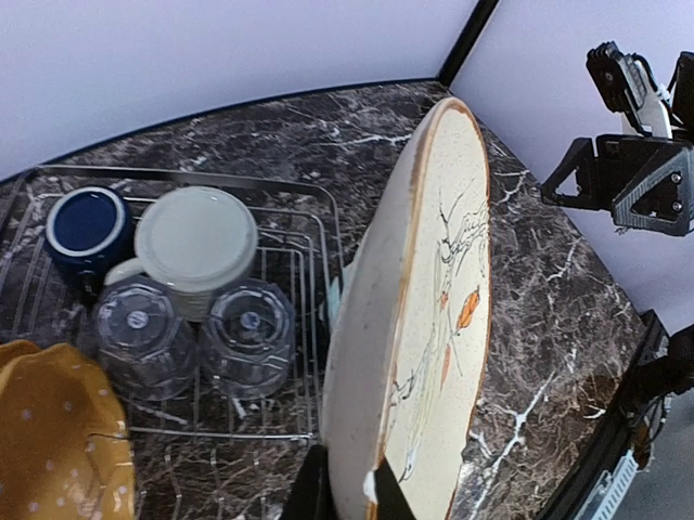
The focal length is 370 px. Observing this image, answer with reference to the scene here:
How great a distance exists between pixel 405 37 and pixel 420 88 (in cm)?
12.2

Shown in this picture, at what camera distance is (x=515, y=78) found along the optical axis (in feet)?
2.272

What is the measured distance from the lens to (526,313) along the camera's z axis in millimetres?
482

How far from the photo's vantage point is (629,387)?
0.461 meters

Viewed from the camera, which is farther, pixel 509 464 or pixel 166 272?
pixel 509 464

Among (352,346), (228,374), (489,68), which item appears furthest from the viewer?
(489,68)

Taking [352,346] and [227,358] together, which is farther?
[227,358]

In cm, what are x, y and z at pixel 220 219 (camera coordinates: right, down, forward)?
(-9.6, -3.4, 29.3)

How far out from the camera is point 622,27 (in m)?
0.448

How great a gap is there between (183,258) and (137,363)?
87mm

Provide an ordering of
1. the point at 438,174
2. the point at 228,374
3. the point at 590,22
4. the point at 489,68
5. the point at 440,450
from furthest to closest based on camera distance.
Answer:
the point at 489,68 > the point at 590,22 > the point at 228,374 > the point at 440,450 > the point at 438,174

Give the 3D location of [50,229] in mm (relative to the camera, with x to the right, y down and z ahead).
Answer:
(-234, -26, 240)

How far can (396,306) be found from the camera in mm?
68

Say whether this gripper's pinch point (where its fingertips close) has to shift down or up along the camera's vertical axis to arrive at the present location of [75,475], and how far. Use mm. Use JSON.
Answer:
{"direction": "down", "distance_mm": 93}

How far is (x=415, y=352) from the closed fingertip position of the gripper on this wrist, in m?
0.052

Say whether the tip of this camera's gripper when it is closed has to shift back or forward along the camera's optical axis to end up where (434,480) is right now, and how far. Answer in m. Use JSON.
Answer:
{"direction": "forward", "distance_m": 0.067}

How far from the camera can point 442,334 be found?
170mm

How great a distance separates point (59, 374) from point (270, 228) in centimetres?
29.0

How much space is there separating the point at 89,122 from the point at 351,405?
21.18 inches

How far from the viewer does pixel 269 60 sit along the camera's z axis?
52.4cm

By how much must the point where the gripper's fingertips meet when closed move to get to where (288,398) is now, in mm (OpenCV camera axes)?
(-50, 78, 249)

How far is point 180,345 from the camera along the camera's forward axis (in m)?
0.254

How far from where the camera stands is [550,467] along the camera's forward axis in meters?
0.366

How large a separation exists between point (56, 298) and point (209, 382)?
0.633ft

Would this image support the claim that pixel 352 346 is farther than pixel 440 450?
No

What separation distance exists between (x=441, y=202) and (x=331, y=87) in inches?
23.58

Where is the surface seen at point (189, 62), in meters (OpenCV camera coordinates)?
(-0.209, -0.279, 0.443)
